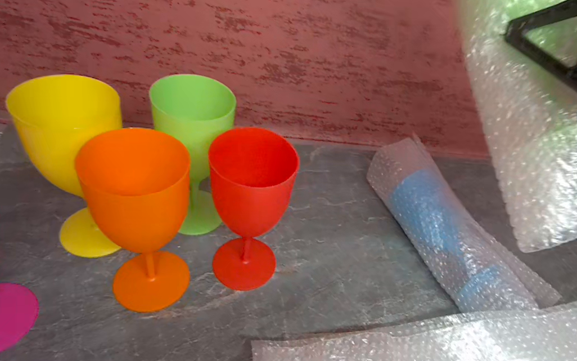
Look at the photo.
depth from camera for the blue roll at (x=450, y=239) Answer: 46.4 cm.
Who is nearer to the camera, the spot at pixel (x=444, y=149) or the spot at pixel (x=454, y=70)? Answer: The spot at pixel (x=454, y=70).
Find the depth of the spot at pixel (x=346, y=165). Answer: 65.4 cm.
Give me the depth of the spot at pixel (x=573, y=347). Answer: 37.6 cm.
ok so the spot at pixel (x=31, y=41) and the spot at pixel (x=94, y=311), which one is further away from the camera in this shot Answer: The spot at pixel (x=31, y=41).
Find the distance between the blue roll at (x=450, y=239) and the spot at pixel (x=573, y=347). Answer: 18.6 cm.
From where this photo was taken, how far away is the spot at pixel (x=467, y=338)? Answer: 40.6 cm.
